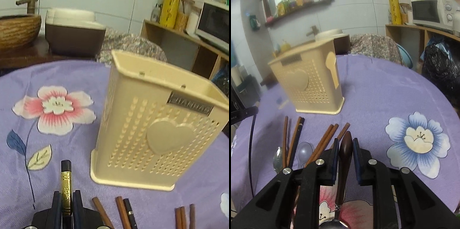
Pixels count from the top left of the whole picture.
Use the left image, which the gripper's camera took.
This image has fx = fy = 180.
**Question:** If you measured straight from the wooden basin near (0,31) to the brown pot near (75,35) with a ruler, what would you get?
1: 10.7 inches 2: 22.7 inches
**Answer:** 1

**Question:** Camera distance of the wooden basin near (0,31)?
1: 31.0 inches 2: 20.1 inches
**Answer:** 2

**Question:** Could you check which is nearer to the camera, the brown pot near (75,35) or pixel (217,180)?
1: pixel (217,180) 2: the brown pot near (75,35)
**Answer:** 1

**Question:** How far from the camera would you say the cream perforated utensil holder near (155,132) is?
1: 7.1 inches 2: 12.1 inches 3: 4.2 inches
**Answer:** 1

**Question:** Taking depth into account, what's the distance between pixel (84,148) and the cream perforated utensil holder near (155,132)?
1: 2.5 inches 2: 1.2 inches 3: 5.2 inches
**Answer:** 3

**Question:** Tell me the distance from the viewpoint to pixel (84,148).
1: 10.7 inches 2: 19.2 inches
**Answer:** 1

